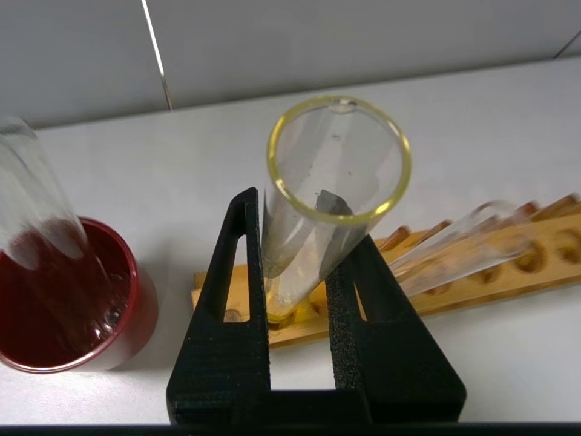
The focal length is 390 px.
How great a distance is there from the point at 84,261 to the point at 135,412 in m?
0.112

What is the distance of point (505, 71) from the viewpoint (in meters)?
0.407

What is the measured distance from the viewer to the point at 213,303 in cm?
8.8

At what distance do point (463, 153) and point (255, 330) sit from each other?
336 mm

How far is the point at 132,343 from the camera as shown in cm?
22.8

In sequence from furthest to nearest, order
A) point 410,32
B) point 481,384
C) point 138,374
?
point 410,32 → point 481,384 → point 138,374

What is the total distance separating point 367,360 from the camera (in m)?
0.075

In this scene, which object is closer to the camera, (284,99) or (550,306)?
(550,306)

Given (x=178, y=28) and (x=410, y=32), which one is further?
(x=410, y=32)

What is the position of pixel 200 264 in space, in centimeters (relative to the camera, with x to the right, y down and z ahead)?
(-7.0, 3.6, 29.7)

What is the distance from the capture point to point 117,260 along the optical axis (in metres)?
0.226

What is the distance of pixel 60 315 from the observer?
232 millimetres

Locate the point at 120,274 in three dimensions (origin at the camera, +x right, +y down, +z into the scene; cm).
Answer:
(-10.8, 3.6, 24.0)

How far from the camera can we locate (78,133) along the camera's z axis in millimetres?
329

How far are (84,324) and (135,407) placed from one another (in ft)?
0.220

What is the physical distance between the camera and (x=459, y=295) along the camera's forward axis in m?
0.221

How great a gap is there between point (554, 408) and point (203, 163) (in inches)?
12.51

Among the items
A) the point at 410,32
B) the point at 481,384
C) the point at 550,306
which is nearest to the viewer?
the point at 481,384

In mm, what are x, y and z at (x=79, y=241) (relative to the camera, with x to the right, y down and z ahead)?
(-116, 13, 206)

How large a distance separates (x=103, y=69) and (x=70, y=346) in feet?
0.678

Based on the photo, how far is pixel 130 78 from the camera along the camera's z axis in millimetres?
309

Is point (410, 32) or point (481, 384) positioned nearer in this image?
point (481, 384)

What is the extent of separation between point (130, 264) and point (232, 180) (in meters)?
0.142
